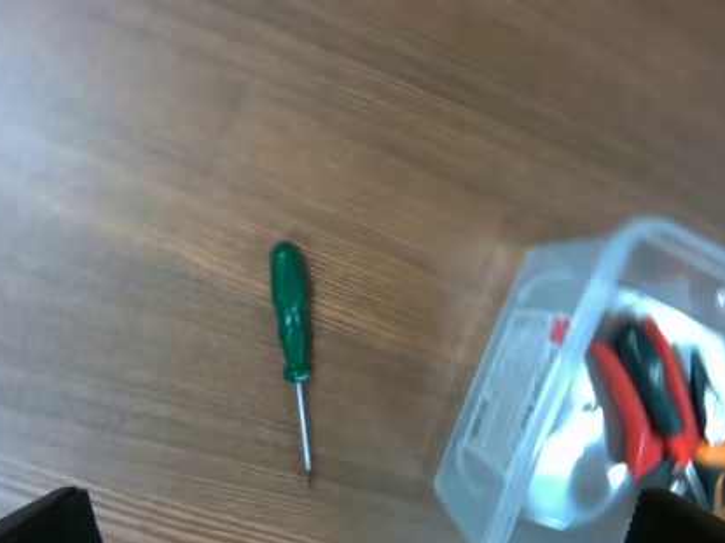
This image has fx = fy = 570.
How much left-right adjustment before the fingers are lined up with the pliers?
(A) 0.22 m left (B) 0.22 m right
B
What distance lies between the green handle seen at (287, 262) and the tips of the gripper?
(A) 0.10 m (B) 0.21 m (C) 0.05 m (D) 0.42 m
B
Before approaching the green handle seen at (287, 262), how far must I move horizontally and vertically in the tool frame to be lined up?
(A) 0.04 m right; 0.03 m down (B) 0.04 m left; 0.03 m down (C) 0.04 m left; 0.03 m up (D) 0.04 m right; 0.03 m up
B
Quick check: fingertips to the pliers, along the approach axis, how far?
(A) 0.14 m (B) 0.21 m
B
